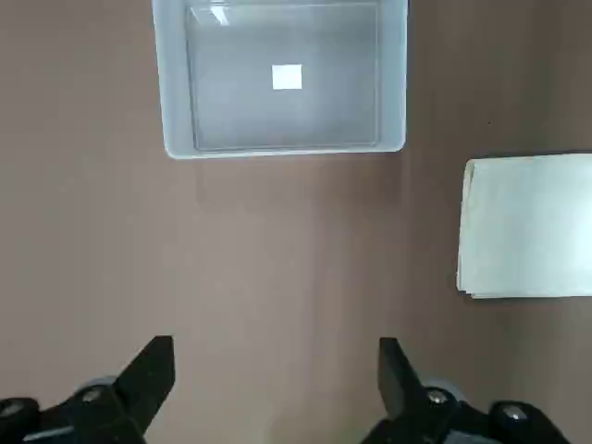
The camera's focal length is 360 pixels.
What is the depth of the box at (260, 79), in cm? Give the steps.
Actual span ~ 32.2 cm
Endpoints: (159, 79), (405, 79)
Span in the image = 405 - 159 = 246 px
Depth = focal length * actual span / span in the image = 360 * 32.2 / 246 = 47.1 cm
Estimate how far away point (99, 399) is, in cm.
9.5
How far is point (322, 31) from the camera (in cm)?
54.8
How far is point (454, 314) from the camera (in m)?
0.630
